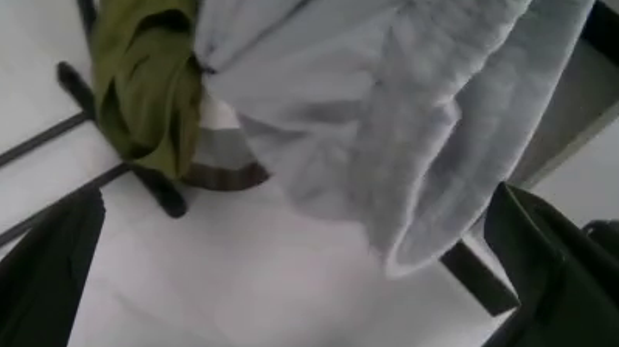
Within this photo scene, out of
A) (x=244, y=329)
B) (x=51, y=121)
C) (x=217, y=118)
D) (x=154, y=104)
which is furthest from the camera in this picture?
(x=51, y=121)

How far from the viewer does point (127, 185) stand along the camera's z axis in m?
0.909

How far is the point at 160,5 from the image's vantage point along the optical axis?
20.06 inches

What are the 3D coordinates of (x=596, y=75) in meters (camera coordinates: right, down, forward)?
(0.696, -0.237, 1.328)

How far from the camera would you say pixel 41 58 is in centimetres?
101.9

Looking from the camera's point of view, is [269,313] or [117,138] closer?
[117,138]

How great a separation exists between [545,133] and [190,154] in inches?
35.33

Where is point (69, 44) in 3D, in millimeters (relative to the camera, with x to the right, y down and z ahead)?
(-517, -279, 1053)

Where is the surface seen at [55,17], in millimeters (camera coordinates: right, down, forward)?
(-561, -345, 1081)

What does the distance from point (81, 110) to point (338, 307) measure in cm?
62.9

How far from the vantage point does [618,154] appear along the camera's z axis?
0.674 meters

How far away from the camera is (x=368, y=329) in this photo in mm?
877

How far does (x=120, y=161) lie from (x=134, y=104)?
1.449ft

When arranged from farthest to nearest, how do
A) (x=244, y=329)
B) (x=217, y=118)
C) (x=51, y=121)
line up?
(x=51, y=121)
(x=244, y=329)
(x=217, y=118)

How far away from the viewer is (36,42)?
1037 millimetres

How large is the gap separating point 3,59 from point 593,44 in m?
1.380

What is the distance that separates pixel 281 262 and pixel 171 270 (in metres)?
0.198

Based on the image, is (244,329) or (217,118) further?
(244,329)

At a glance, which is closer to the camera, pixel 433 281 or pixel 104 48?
pixel 104 48

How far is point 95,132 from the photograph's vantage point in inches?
37.30

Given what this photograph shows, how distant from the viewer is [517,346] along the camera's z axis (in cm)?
34.9

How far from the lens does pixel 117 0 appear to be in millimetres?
522

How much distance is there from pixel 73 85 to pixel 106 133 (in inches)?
17.76
